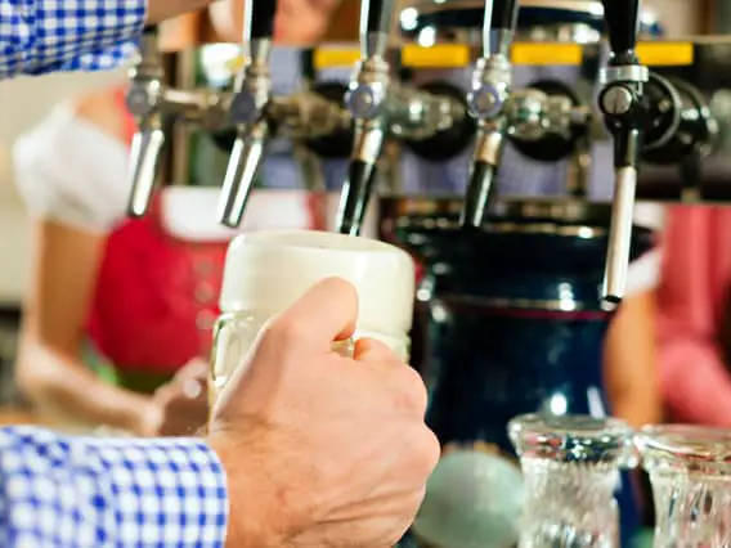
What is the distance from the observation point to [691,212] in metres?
2.30

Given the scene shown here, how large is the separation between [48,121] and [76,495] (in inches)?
62.8

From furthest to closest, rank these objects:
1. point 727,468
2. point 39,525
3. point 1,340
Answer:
point 1,340 → point 727,468 → point 39,525

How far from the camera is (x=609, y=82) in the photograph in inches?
27.6

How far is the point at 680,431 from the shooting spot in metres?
0.71

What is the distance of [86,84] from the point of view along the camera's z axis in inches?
179

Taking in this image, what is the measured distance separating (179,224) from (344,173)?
115cm

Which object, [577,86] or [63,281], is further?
[63,281]

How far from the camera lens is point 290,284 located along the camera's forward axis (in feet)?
2.14

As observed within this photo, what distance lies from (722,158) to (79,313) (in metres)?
1.45

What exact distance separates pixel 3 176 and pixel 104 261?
2.84 m

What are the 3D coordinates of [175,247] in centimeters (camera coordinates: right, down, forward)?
(-31, -4, 206)

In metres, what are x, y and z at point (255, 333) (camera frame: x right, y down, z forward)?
(-0.06, 0.03, 0.67)

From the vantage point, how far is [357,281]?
652 mm

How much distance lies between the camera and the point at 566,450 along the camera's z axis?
71 cm

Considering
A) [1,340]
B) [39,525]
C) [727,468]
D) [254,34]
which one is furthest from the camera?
[1,340]

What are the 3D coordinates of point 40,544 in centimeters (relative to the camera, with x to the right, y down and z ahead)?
(-14, 12, 54)

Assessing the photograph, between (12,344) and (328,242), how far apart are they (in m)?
3.81

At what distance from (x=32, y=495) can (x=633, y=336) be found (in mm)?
1355

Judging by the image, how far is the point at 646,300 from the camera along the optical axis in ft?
5.96

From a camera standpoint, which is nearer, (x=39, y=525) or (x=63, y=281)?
(x=39, y=525)

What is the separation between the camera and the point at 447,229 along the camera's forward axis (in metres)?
0.87

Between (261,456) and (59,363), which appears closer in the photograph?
(261,456)
